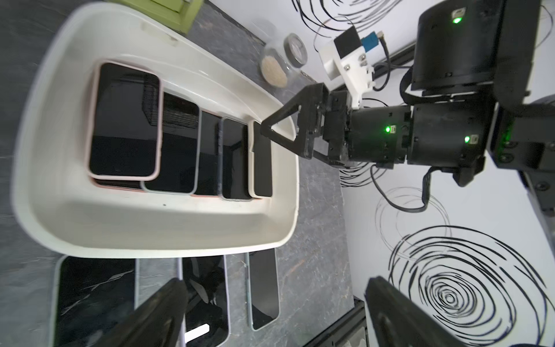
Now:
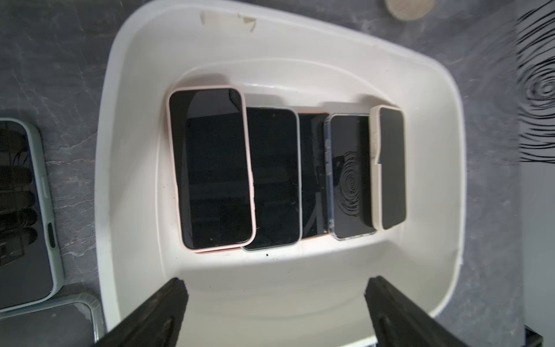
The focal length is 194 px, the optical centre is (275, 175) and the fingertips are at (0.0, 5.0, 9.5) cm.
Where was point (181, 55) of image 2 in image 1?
[119, 41]
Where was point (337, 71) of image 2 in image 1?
[229, 92]
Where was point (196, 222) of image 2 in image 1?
[105, 154]
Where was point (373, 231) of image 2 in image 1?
[249, 198]
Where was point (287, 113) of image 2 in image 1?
[193, 104]
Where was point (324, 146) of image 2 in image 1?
[218, 135]
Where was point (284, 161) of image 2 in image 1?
[187, 135]
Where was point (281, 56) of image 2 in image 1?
[192, 70]
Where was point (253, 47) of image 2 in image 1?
[173, 57]
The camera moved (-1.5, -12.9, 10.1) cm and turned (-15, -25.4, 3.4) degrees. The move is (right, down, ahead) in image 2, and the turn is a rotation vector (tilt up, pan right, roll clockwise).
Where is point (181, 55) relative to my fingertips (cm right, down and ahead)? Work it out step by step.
Same point in image 1: (119, 41)
Lens distortion: small, but non-square pixels can throw off triangulation
Depth ≈ 17.4 cm
Right of the camera ≈ -8.4 cm
Down from the camera ≈ -10.1 cm
From the fingertips = (right, down, depth) − fingertips = (-8.4, -10.1, 17.4) − (0.0, 5.0, 9.5) = (-8.4, -15.1, 7.9) cm
Between the fingers? no
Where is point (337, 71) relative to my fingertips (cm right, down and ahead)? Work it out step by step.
Same point in image 1: (229, 92)
Lens distortion: small, but non-square pixels can throw off triangulation
Depth ≈ 22.7 cm
Right of the camera ≈ 7.3 cm
Down from the camera ≈ -11.4 cm
From the fingertips = (right, down, depth) − fingertips = (7.3, -11.4, 22.7) − (0.0, 5.0, 9.5) = (7.3, -16.4, 13.2) cm
Between the fingers? no
